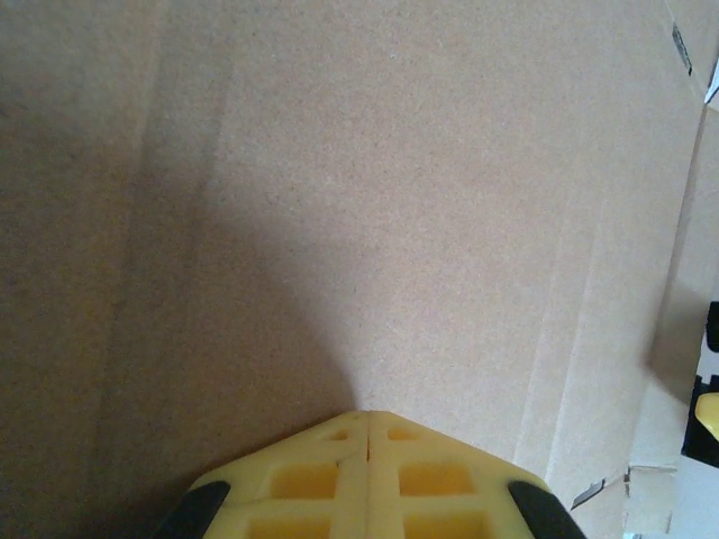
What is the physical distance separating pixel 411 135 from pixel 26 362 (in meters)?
0.077

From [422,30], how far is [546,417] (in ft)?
0.528

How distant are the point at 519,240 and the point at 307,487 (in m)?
0.102

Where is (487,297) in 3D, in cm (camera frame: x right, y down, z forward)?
(3.8, 0.7, 13.1)

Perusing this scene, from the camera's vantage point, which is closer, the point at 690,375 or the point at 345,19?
the point at 345,19

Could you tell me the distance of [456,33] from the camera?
101mm

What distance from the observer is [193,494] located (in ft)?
0.199

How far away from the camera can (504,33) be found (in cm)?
11.6

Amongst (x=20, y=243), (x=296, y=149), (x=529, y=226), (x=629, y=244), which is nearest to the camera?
(x=20, y=243)

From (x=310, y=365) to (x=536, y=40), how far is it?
115 millimetres

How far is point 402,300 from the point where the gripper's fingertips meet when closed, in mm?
30

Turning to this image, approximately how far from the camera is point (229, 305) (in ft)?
0.224

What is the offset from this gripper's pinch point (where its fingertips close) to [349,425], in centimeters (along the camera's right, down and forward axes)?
(-0.3, -0.6, -1.1)

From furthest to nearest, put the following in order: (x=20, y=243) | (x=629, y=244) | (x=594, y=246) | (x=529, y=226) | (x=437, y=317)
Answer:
(x=629, y=244), (x=594, y=246), (x=529, y=226), (x=437, y=317), (x=20, y=243)

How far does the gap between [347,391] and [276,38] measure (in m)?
0.066

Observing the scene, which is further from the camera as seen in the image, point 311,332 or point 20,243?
point 311,332

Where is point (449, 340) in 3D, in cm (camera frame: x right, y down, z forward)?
(2.5, 1.8, 11.9)

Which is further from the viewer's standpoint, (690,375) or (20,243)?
(690,375)

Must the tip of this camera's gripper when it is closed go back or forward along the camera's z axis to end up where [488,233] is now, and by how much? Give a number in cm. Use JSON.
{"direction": "forward", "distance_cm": 3.2}

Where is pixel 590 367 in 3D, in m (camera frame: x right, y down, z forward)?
(0.115, 0.047, 0.218)

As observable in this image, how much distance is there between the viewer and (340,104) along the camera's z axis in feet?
0.260

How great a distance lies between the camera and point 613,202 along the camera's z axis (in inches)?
7.97

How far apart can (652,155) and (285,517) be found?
256 mm

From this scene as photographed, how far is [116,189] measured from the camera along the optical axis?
5.5cm

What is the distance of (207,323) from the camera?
66 mm

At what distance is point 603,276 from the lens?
209mm

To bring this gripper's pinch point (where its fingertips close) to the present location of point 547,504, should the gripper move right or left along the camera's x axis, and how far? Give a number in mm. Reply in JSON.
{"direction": "right", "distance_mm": 24}
